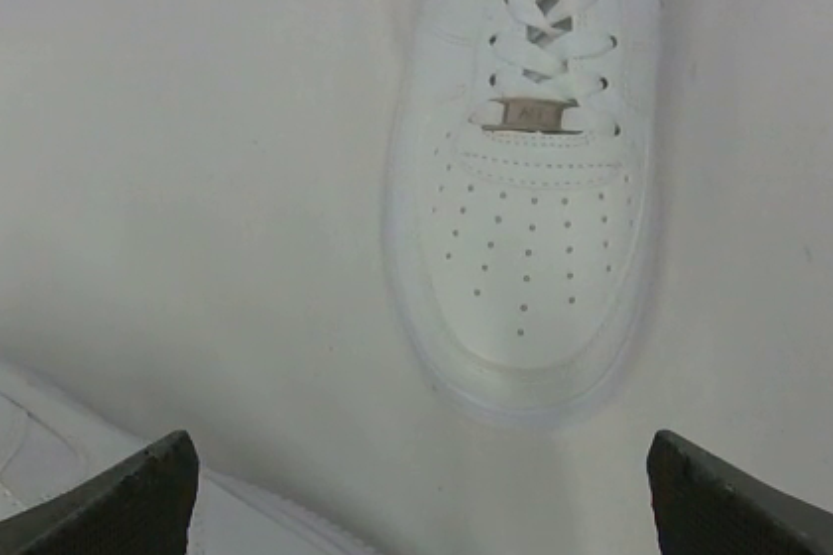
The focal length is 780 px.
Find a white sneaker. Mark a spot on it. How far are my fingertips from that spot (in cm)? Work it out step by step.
Where the fingertips would meet: at (418, 454), depth ~ 14.9 cm
White sneaker: at (518, 244), depth ~ 23.6 cm
Forward = object depth - fingertip depth = 23.6 - 14.9 = 8.7 cm
Right of the fingertips ~ 2.9 cm
Down from the fingertips ~ -5.2 cm
Distance = sqrt(forward**2 + right**2 + down**2) = sqrt(8.7**2 + 2.9**2 + (-5.2)**2) = 10.5 cm
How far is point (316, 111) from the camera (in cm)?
32.4
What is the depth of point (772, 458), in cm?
26.7
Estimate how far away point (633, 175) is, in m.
0.241
